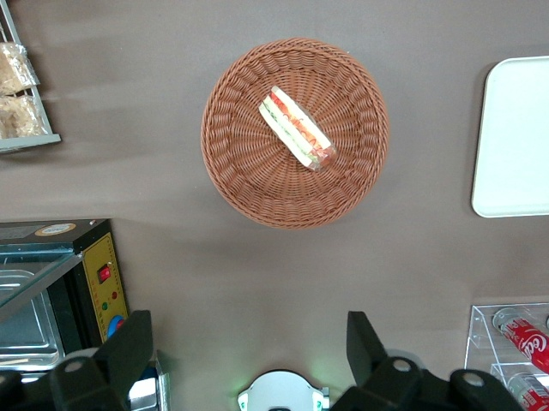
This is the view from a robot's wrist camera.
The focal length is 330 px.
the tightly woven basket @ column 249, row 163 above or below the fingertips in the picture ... above
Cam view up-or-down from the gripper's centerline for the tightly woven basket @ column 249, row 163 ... up
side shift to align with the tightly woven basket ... left by 1.3 inches
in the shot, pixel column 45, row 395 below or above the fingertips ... below
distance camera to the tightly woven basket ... 22.7 inches
